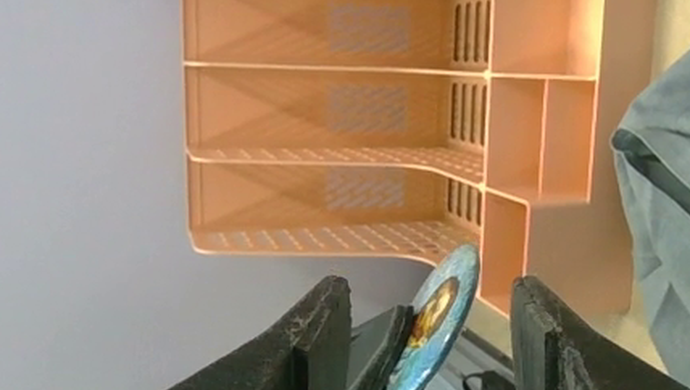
Tell me the distance between the camera and the brooch at pixel column 436, row 316. Answer in metres. Use a full sentence.

The brooch at pixel column 436, row 316 appears at a camera distance of 0.175 m.

From the camera, how far is point column 598, row 136? Answer in metres. Use a full sentence.

The depth of point column 598, row 136 is 0.440 m.

Quick one: depth of point column 400, row 289? Answer in metres. Use a full sentence.

The camera is separated from point column 400, row 289 by 0.860 m.

From the camera, how far is point column 495, row 250? Answer in metres. Use a full sentence.

Measured from the camera, point column 495, row 250 is 0.498 m away.

How far into the scene is point column 223, row 276, counting from the camera? Answer in metres. Use a full sentence.

From the lens, point column 223, row 276 is about 0.798 m away.

dist point column 45, row 303 to the brooch at pixel column 436, row 316? Answer in metres. Use a full sentence.

In the real scene, point column 45, row 303 and the brooch at pixel column 436, row 316 are separated by 0.667 m, point to point.

Point column 565, row 200 — depth? Answer in metres. Use a full sentence.

The z-distance from the camera to point column 565, row 200 is 0.446 m.

